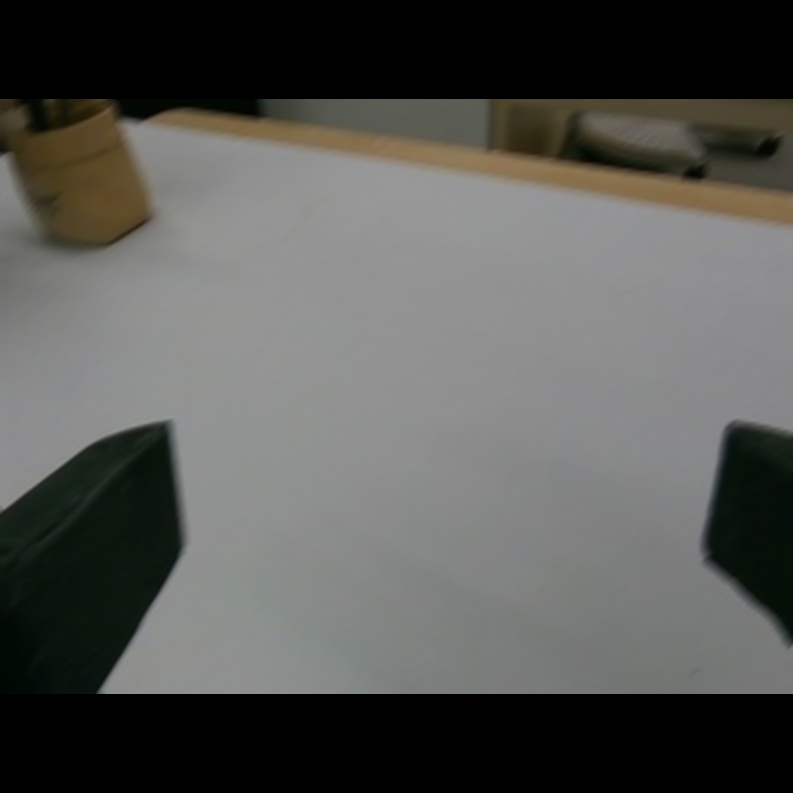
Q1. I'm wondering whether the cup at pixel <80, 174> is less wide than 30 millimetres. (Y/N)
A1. N.

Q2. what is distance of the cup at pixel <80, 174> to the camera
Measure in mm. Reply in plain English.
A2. The cup at pixel <80, 174> sits about 367 millimetres away.

